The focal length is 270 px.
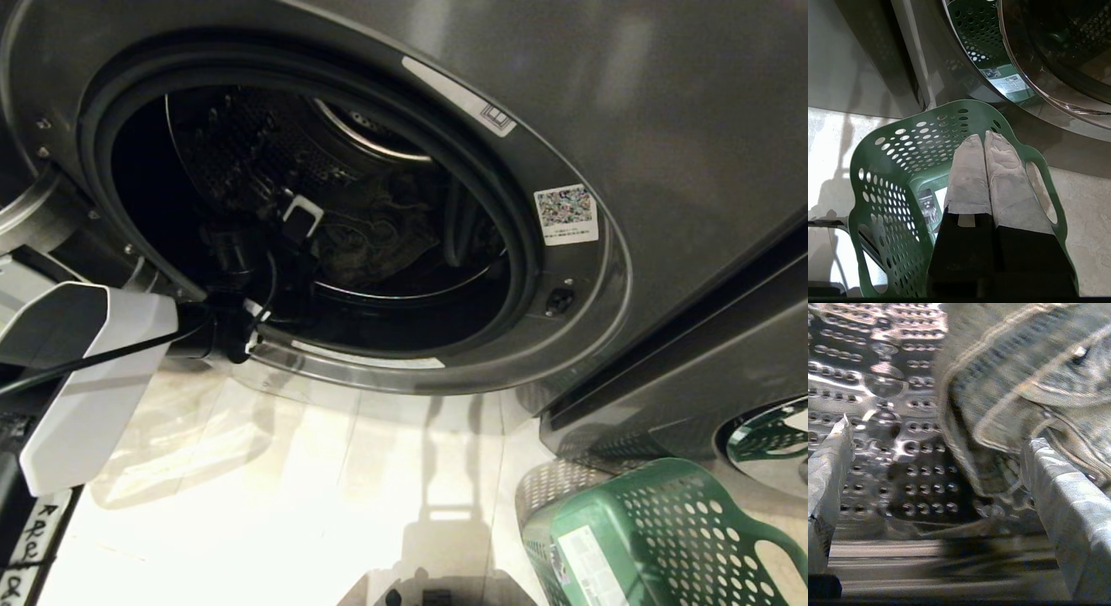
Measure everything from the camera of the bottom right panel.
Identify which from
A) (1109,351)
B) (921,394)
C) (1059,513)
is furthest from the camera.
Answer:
(921,394)

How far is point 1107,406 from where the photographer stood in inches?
7.26

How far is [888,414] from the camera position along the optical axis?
9.31 inches

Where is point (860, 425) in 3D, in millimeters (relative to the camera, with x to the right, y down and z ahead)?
(-85, -26, 223)

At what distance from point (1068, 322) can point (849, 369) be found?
0.203 m

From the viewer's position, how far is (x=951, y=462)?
9.00 inches

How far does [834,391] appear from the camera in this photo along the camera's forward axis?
0.758 feet

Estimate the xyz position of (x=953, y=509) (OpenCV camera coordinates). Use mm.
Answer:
(-6, 42, 207)

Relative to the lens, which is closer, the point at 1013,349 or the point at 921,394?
the point at 1013,349

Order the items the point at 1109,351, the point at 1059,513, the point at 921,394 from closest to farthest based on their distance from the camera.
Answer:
the point at 1059,513
the point at 1109,351
the point at 921,394

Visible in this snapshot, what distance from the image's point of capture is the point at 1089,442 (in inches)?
7.36

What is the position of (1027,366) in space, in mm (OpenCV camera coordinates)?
(28, -38, 122)

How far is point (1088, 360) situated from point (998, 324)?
8.7cm

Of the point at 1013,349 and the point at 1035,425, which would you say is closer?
the point at 1013,349

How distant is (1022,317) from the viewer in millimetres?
122

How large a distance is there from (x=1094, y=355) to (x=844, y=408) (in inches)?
7.50

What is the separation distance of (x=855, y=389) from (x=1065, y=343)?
0.609ft

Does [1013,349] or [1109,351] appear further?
[1109,351]

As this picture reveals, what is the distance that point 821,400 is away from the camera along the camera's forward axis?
222 mm

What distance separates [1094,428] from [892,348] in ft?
0.698

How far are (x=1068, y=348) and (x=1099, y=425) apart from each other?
0.082 meters

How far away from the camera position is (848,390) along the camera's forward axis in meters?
0.238

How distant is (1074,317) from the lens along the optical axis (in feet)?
0.397
